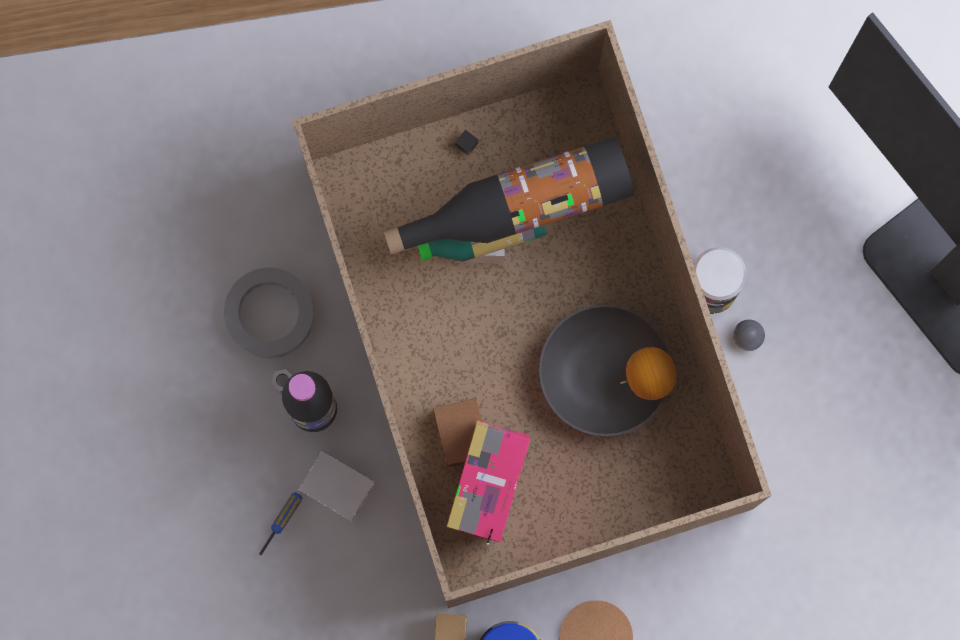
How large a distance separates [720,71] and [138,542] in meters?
0.95

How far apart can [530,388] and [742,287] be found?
30.2 centimetres

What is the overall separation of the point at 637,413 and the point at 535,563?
22.6 cm

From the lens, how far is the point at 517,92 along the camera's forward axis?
3.48 m

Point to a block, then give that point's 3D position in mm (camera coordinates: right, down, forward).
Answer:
(466, 142), at (-17, -224, 3462)

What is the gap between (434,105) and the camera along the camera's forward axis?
339.6 cm

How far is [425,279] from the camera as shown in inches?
136.18

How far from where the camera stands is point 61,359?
135.72 inches

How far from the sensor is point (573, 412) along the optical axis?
3.42 m

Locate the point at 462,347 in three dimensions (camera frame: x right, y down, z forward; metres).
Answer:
(-0.022, 0.035, 3.447)

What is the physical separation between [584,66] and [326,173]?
35.4 centimetres

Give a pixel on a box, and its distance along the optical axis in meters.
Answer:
[457,429], 3.399 meters

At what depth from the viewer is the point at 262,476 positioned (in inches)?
134.90

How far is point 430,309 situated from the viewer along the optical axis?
11.330 feet

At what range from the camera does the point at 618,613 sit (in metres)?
3.40

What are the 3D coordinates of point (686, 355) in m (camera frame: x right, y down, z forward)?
(0.260, 0.045, 3.445)
